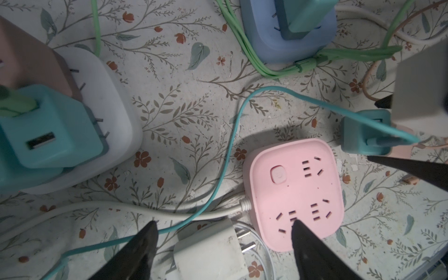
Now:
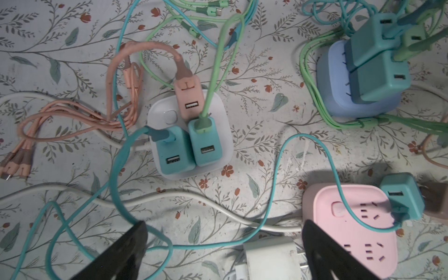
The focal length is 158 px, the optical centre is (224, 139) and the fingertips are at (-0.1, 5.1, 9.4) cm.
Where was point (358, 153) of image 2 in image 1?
[299, 104]
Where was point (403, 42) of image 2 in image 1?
out of view
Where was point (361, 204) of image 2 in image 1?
[303, 162]
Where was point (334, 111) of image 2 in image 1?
[266, 56]
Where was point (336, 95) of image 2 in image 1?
[263, 33]
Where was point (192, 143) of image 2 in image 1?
[8, 137]
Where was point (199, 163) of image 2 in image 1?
[29, 167]
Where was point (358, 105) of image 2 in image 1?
[289, 42]
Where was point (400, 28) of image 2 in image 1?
out of view
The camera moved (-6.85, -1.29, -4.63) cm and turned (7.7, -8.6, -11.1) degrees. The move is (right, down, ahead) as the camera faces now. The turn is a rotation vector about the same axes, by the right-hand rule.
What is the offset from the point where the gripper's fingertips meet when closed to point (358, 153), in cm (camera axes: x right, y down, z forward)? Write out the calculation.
Match in image 1: (299, 104)
Lens distortion: small
Corrected for the turn = (299, 104) rotated by (-7.7, 8.6, 11.1) degrees = (333, 142)
Disparity in x = 333 - 358 = -25 px
Pixels from centre = 333 - 224 = 109 px
Depth = (focal length · move right - pixels from centre · move ahead) / disparity = (158 · (-6.85) - 109 · (-4.63)) / (-25) = (-1082.3 - (-504.67)) / (-25) = -577.63 / (-25) = 23.1 cm
Right of the camera ≈ 19.8 cm
Down from the camera ≈ 1.9 cm
From the fingertips = (right, down, depth) - fingertips = (19.8, 1.9, 23.1) - (-0.1, 5.1, 9.4) = (19.9, -3.2, 13.7) cm
Between the fingers? no
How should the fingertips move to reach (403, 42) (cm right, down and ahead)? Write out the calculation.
Match in image 1: out of view, so can't triangulate
Estimated depth ≈ 17.0 cm
Right of the camera ≈ 19.4 cm
Down from the camera ≈ -9.9 cm
From the fingertips = (right, down, depth) - fingertips = (19.4, -9.9, 17.0) - (-0.1, 5.1, 9.4) = (19.5, -15.0, 7.6) cm
Between the fingers? no
